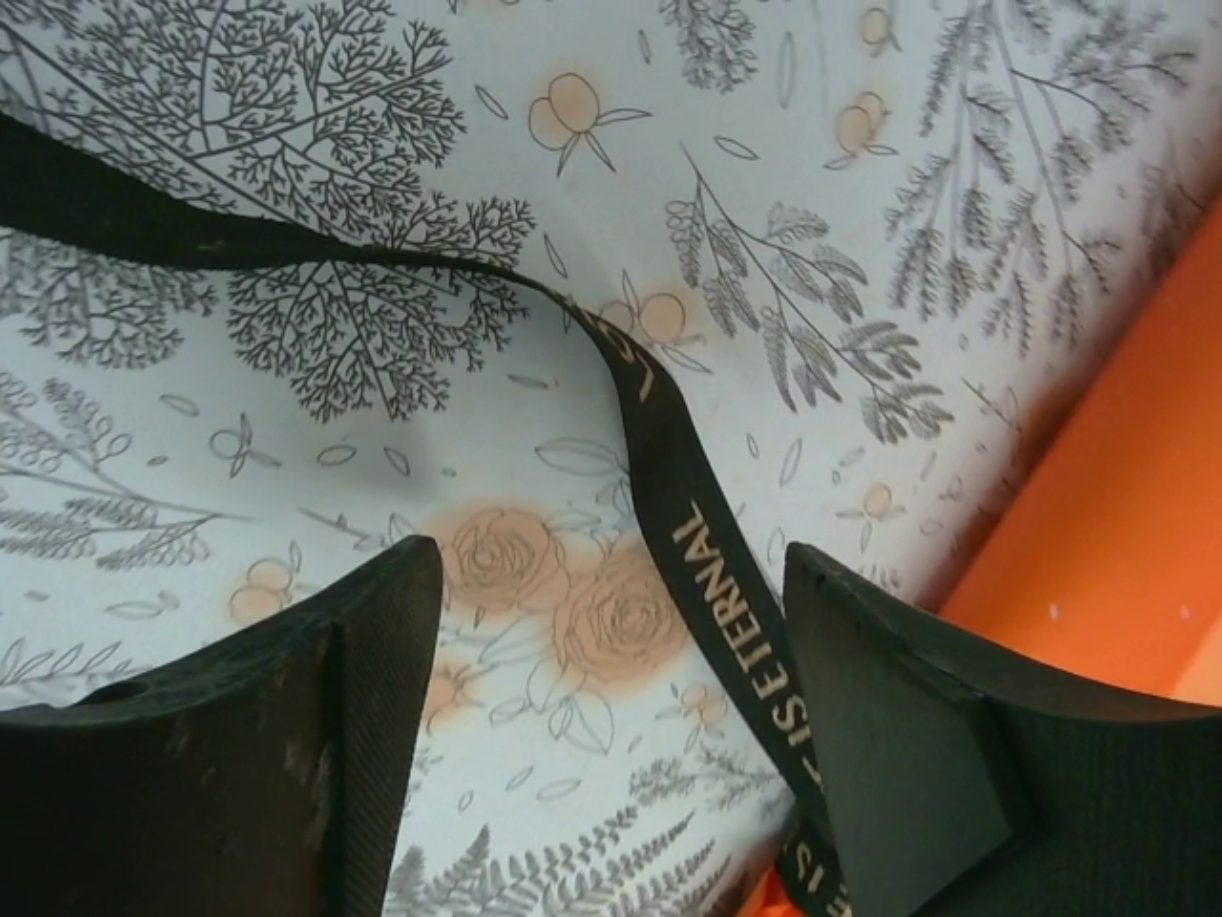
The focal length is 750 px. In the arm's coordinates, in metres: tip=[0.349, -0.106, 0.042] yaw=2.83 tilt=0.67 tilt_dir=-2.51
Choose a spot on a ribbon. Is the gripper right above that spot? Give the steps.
Ribbon: at (678, 518)
Spot straight below the gripper: (558, 502)
Gap right in the picture ~ 0.030 m
Gap up in the picture ~ -0.008 m
Picture right, in the arm's axes = (cos(yaw), sin(yaw)) = (cos(2.83), sin(2.83)) = (-0.952, 0.307)
Picture up, in the arm's axes = (-sin(yaw), cos(yaw)) = (-0.307, -0.952)
Move = gap right * picture right + gap up * picture up = 0.030 * (-0.952, 0.307) + (-0.008) * (-0.307, -0.952) = (-0.026, 0.017) m
New position = tip + move = (0.349, -0.106) + (-0.026, 0.017) = (0.323, -0.089) m
Distance to move = sqrt((-0.026)**2 + 0.017**2) = 0.031 m
Lined up (within 0.02 m)? 0.031 >= 0.02, so no
